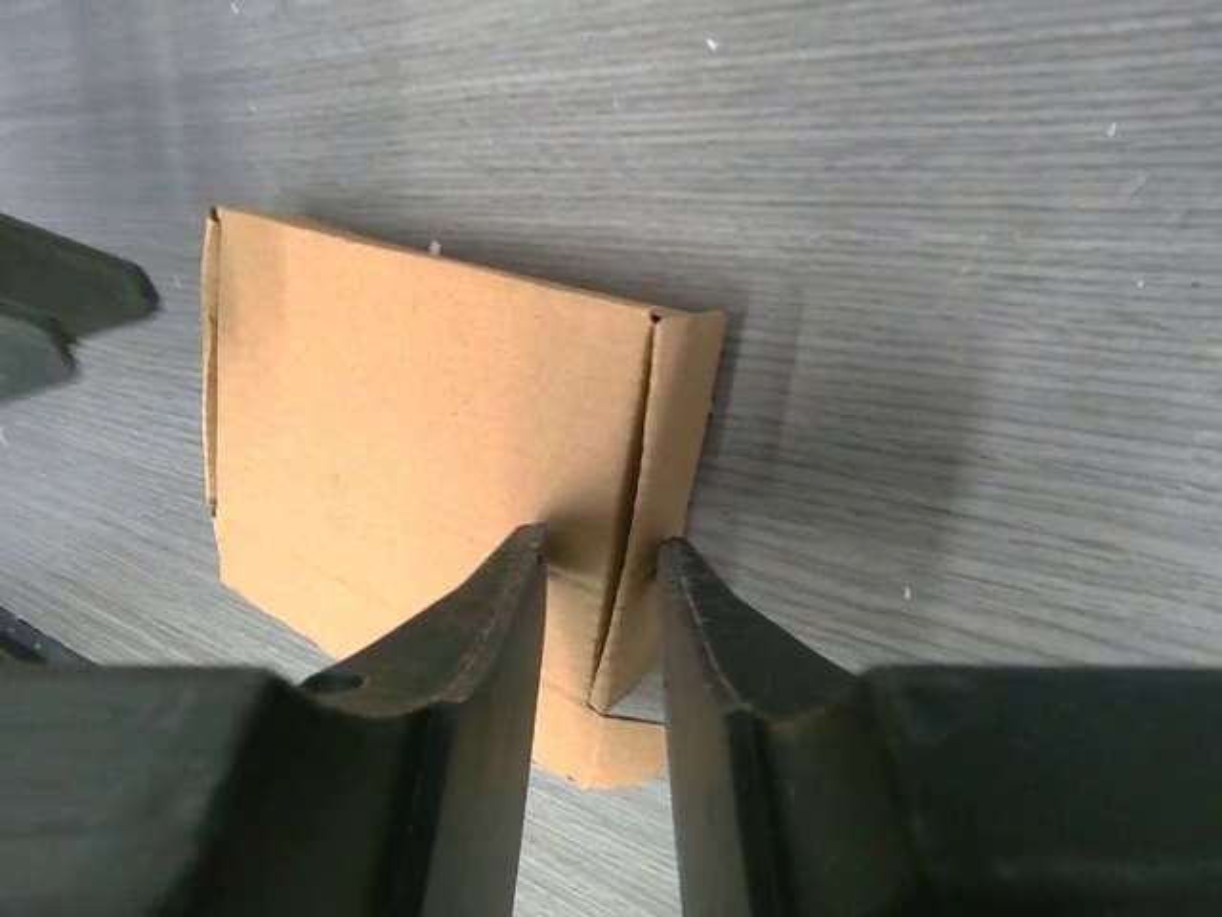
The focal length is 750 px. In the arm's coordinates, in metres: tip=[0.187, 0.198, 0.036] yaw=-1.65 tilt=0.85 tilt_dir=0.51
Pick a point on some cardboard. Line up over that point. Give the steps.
Cardboard: at (409, 405)
Where the gripper would land: (599, 548)
Gap right in the image ≈ -0.043 m
Gap up in the image ≈ 0.026 m
Image right, in the arm's axes = (cos(yaw), sin(yaw)) = (cos(-1.65), sin(-1.65)) = (-0.079, -0.997)
Image up, in the arm's axes = (-sin(yaw), cos(yaw)) = (0.997, -0.079)
Move = gap right × image right + gap up × image up = -0.043 × (-0.079, -0.997) + 0.026 × (0.997, -0.079) = (0.029, 0.041) m
Target = tip + move = (0.187, 0.198) + (0.029, 0.041) = (0.216, 0.239) m
Length of the move = √(0.029² + 0.041²) = 0.050 m
Lined up before the move (within 0.02 m)? 0.050 ≥ 0.02, so no
